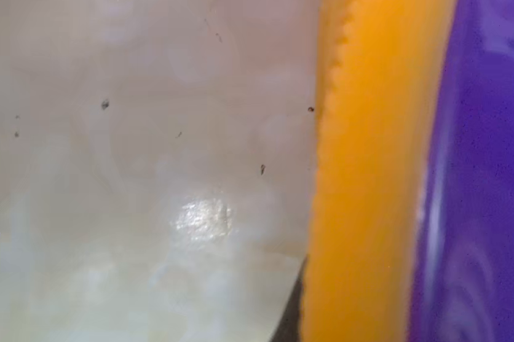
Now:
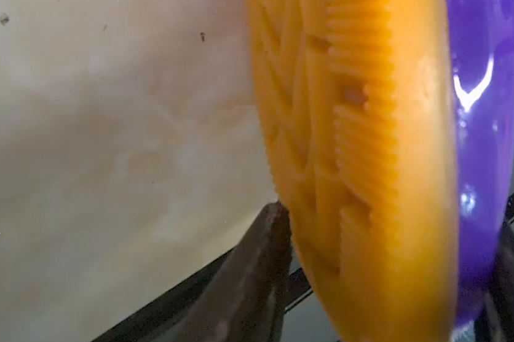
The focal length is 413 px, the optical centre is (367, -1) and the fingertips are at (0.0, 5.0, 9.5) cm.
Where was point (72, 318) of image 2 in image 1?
out of view
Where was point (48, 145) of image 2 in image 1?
[103, 231]
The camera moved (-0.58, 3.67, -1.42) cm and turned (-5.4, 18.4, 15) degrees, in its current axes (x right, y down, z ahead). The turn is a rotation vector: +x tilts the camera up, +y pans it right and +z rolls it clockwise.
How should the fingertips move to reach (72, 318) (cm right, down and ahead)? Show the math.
In image 1: out of view, so can't triangulate
Depth by eye ≈ 11.1 cm
Right of the camera ≈ -8.0 cm
Down from the camera ≈ 8.1 cm
Offset = (right, down, depth) - fingertips = (-8.0, 8.1, 11.1) - (0.0, 5.0, 9.5) = (-8.0, 3.1, 1.6) cm
Between the fingers? no
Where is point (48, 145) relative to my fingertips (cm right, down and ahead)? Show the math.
In image 1: (103, 231)
Lens distortion: small
Without the rotation = (103, 231) rotated by (5.4, -18.4, -15) degrees = (-19, 329)
Disparity in y = 329 - 145 = 184 px
Pixels from centre = 329 - (-1) = 330 px
Depth = (focal length · move down - pixels from centre · move ahead) / disparity = (413 · 3.67 - 330 · (-1.42)) / 184 = (1515.71 - (-468.6)) / 184 = 1984.31 / 184 = 10.8 cm
Right of the camera ≈ -8.4 cm
Down from the camera ≈ 3.6 cm
Offset = (right, down, depth) - fingertips = (-8.4, 3.6, 10.8) - (0.0, 5.0, 9.5) = (-8.4, -1.4, 1.3) cm
Between the fingers? no
